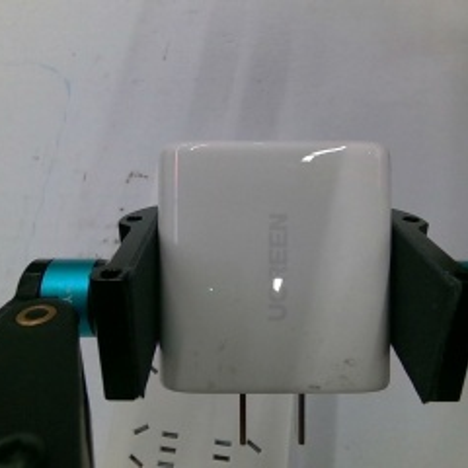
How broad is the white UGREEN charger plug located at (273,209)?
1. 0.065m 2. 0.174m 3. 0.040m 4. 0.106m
3
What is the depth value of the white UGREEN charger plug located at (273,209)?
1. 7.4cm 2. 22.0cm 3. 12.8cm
1
